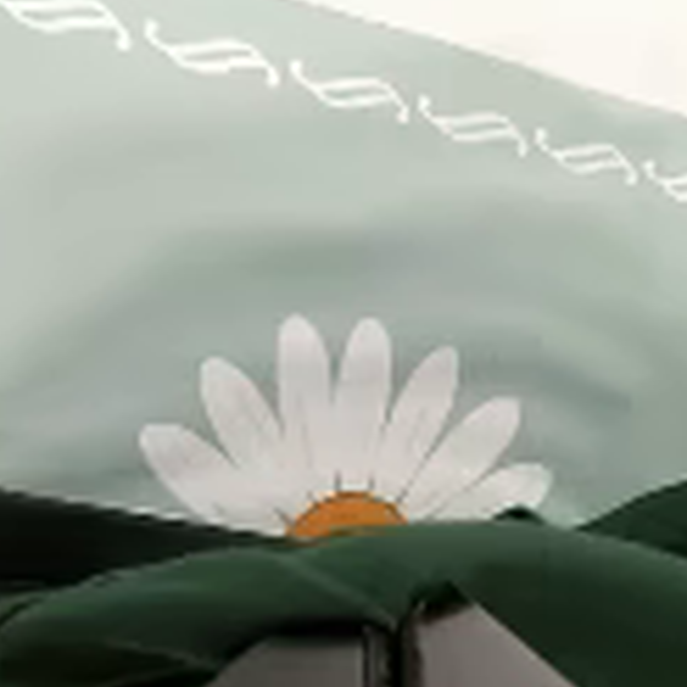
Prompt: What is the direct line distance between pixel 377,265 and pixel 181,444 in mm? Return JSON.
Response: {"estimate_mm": 64}

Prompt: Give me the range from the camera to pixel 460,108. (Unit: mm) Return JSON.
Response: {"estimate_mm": 334}

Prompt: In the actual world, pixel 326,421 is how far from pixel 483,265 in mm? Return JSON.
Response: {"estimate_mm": 58}

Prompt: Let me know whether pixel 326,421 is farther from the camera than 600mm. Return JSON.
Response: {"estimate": false}

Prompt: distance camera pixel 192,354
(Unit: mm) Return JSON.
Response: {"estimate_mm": 299}

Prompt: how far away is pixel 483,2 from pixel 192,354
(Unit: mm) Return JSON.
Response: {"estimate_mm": 118}

